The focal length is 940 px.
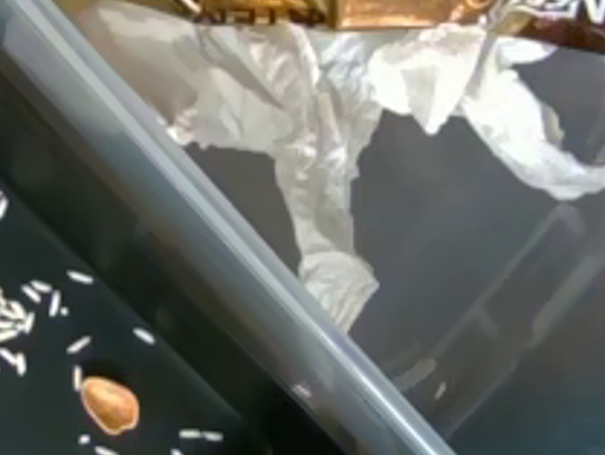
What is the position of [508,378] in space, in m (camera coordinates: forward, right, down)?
(0.327, 0.064, 0.048)

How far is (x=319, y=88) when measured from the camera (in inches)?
9.93

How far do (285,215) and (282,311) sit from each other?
2.96 inches

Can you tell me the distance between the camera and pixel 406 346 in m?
0.315

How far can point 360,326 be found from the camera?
1.007ft

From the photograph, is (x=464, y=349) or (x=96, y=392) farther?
(x=464, y=349)

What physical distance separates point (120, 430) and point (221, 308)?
48mm

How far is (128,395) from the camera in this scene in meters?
0.272

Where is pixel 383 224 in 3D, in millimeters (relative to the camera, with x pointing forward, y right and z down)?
(309, 24, -1)

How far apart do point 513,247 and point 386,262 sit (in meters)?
0.049

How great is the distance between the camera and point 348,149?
0.885 ft

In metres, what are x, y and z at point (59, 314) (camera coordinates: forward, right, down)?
(0.261, -0.069, 0.025)

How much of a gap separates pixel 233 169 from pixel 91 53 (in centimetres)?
11.8

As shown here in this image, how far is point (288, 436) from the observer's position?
28.6cm

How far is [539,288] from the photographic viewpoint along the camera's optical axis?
336mm

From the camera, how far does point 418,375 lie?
0.317 meters

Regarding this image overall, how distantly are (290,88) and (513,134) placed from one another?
7.4cm

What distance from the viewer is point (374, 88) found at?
28.2 cm
